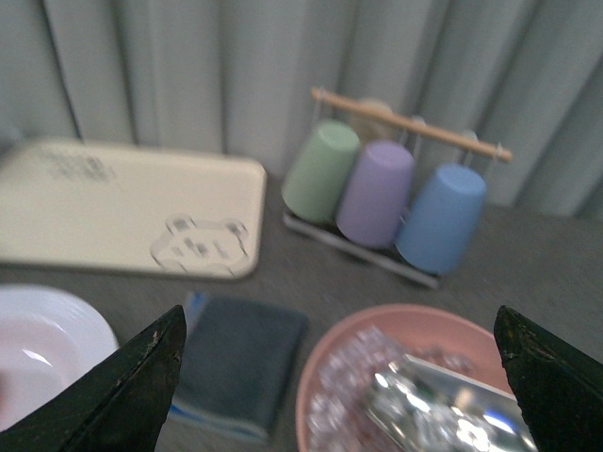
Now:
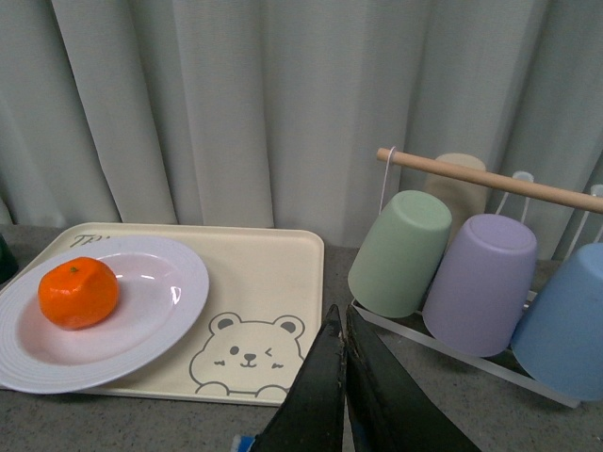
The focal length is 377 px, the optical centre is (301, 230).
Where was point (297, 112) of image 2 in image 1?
[248, 51]
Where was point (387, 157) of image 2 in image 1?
[317, 95]
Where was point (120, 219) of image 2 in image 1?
[79, 136]
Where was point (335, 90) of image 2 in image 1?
[282, 35]
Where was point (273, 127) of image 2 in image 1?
[227, 62]
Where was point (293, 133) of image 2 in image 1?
[244, 69]
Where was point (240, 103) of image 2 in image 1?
[200, 36]
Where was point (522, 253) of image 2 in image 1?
[401, 167]
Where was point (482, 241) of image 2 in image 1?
[376, 158]
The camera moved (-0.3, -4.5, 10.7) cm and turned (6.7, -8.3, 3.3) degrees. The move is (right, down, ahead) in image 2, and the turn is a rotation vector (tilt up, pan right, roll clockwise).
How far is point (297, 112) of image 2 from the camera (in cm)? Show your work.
Match in image 1: (248, 51)
Lens distortion: small
With the camera's turn undone = (248, 51) rotated by (-6.7, 8.3, -3.3) degrees = (296, 106)
Parallax in y = 106 − 112 = -6 px, too small to triangulate
Depth by eye ≈ 45.9 cm
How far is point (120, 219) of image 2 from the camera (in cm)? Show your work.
Match in image 1: (79, 136)
Lens distortion: small
With the camera's turn undone = (79, 136) rotated by (-6.7, 8.3, -3.3) degrees = (147, 197)
Parallax in x = 147 − 120 = 27 px
Pixels from centre = 147 − 301 = -154 px
Depth = (focal length × move right − pixels from centre × move ahead) / parallax = (377 × (-0.3) − (-154) × 10.7) / 27 = (-113.1 − (-1647.8)) / 27 = 1534.7 / 27 = 56.8 cm
